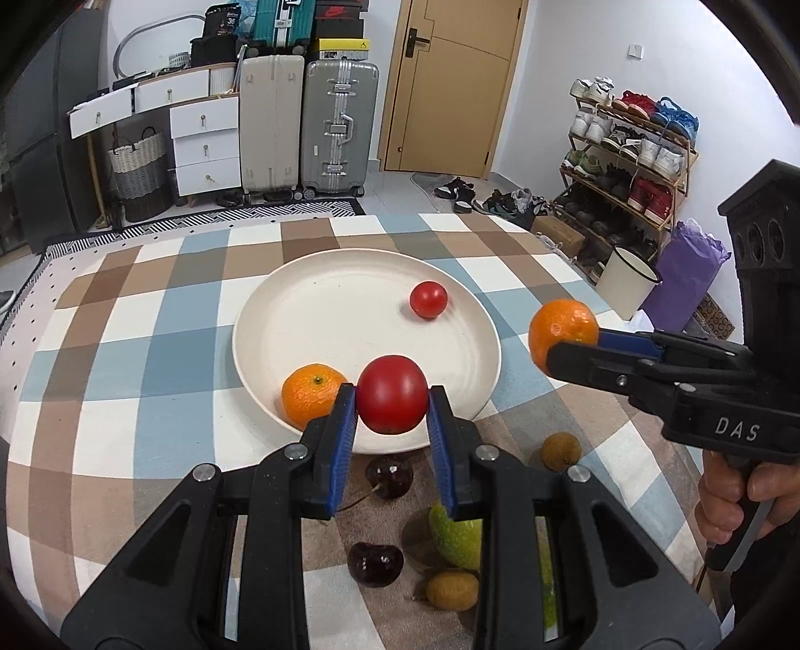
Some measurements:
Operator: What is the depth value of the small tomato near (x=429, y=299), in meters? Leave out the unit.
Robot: 0.317
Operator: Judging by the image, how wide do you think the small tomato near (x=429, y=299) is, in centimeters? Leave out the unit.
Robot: 4.1
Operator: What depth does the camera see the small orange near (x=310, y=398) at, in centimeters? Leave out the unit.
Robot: 20.1
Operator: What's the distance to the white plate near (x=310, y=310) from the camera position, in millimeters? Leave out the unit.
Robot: 312
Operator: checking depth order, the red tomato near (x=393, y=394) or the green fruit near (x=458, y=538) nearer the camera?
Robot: red tomato
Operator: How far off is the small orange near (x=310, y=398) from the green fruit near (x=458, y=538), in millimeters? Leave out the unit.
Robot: 133
